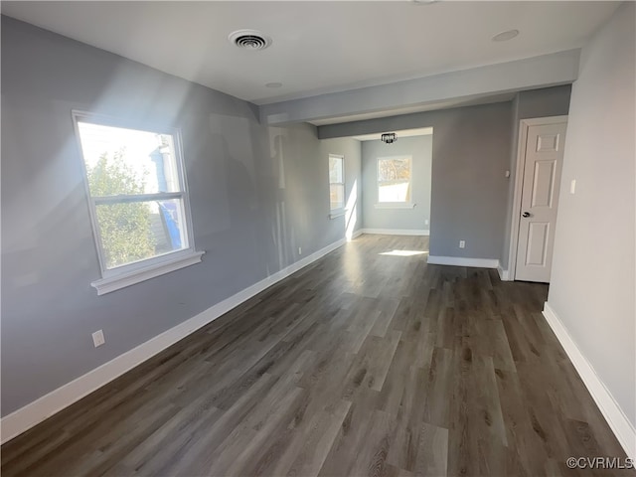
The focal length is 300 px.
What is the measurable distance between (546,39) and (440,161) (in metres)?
2.46

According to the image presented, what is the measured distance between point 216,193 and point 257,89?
121 cm

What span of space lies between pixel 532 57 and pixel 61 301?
4.19m

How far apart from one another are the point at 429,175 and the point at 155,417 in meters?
7.10

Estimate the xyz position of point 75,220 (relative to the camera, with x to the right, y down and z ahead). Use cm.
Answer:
(-168, -13, 207)

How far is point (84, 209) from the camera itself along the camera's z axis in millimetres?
2115

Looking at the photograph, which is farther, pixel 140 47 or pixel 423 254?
pixel 423 254

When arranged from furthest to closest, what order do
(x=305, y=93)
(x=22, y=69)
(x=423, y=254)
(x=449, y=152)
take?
1. (x=423, y=254)
2. (x=449, y=152)
3. (x=305, y=93)
4. (x=22, y=69)

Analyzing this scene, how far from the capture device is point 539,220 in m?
3.78

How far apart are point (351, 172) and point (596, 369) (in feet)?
19.6

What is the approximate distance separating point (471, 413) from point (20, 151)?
10.4 ft

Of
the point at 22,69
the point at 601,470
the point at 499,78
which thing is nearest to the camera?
the point at 601,470

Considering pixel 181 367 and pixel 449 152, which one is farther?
pixel 449 152

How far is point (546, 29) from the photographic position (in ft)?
7.08

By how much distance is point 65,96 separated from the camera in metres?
2.01

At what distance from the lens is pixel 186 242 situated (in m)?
2.97

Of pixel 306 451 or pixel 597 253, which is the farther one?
pixel 597 253

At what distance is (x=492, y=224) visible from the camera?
4.60m

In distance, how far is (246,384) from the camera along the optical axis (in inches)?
86.7

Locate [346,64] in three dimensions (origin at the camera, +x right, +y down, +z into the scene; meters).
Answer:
(0.25, -1.53, 2.63)

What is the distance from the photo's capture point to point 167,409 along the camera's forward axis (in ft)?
6.48

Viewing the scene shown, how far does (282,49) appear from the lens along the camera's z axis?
2.30 metres

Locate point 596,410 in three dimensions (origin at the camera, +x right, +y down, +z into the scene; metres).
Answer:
(1.68, 1.04, 1.80)
